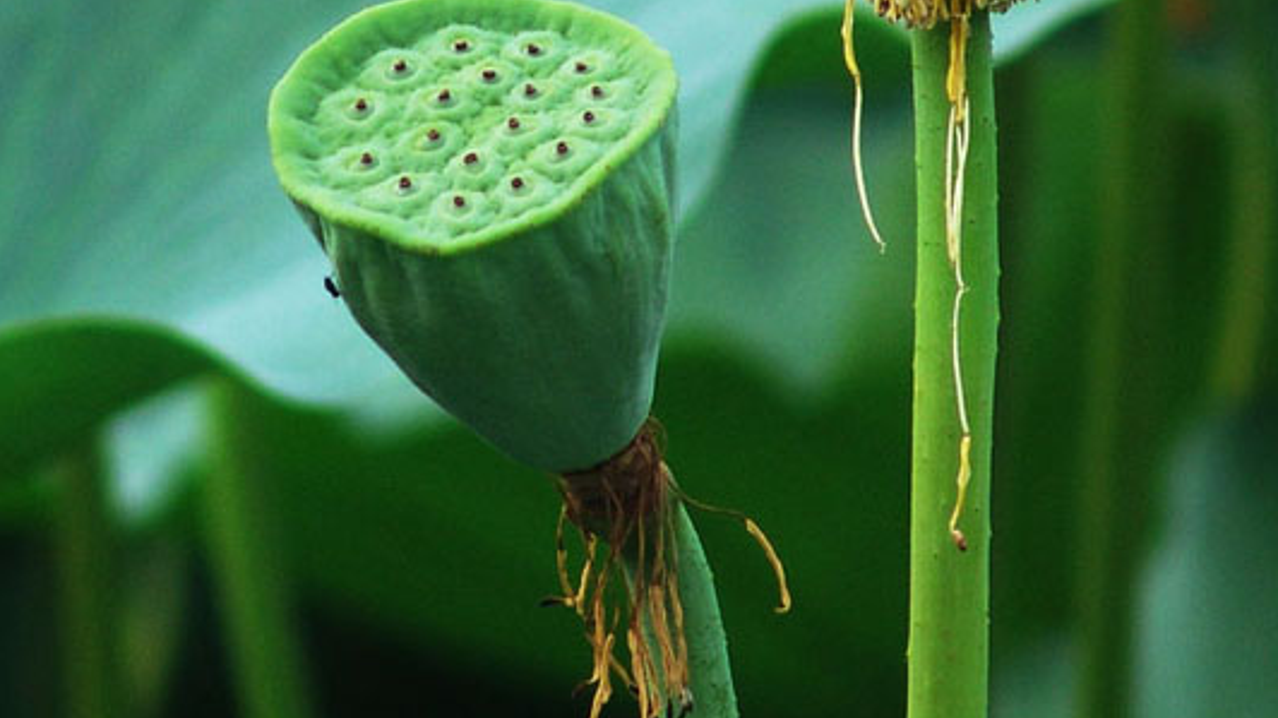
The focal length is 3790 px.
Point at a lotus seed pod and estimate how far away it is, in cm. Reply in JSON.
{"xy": [496, 207], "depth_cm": 63.3}
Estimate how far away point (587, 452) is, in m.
0.657
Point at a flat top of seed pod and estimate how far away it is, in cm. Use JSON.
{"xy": [462, 116], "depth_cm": 65.3}
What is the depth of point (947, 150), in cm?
63.7
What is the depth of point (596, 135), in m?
0.640
